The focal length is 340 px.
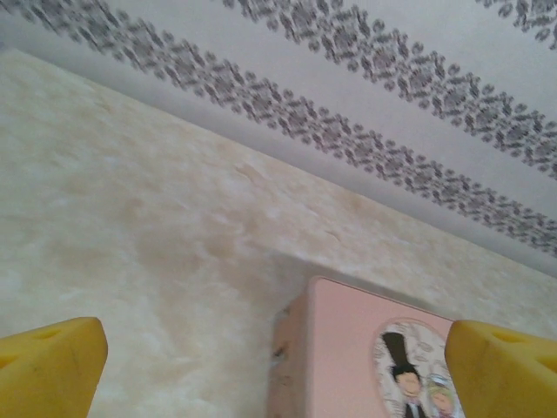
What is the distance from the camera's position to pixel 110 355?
0.959ft

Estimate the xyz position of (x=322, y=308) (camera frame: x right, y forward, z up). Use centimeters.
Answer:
(4.5, 30.8, -8.7)

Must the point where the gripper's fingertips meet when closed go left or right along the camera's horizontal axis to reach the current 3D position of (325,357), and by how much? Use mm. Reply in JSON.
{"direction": "right", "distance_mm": 43}

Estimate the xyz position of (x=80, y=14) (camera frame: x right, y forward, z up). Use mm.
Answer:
(-254, 447, 260)

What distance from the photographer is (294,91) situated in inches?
19.49

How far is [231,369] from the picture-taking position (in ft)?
1.07

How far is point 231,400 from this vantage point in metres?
0.31

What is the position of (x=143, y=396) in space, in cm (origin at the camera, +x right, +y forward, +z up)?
(-10.9, 28.4, -15.5)

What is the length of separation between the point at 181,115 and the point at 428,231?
0.47m

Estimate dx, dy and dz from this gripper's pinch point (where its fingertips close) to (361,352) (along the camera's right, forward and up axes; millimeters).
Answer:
(77, 204, -88)

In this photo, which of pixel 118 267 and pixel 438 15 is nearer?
pixel 118 267

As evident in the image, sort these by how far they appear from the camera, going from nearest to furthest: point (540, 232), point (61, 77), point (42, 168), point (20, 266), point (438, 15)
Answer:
1. point (20, 266)
2. point (42, 168)
3. point (438, 15)
4. point (61, 77)
5. point (540, 232)

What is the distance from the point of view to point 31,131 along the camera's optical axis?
398 mm

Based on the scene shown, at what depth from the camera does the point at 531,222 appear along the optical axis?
0.62 m

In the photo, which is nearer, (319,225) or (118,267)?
(118,267)

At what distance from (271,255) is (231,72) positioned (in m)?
0.26

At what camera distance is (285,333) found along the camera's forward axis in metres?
0.34

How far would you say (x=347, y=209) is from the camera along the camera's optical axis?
1.819 feet

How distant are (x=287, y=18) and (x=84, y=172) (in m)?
0.31

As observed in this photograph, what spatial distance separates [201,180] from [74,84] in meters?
0.23

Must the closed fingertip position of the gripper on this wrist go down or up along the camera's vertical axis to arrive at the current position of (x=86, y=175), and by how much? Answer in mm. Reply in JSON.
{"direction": "up", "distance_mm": 76}

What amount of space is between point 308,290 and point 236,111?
1.052 feet

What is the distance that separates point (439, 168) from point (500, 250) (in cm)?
25.3

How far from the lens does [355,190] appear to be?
599 mm

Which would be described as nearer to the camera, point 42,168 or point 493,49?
point 42,168

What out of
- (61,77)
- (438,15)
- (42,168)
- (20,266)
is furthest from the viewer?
(61,77)

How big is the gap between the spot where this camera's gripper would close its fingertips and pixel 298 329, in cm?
23.2
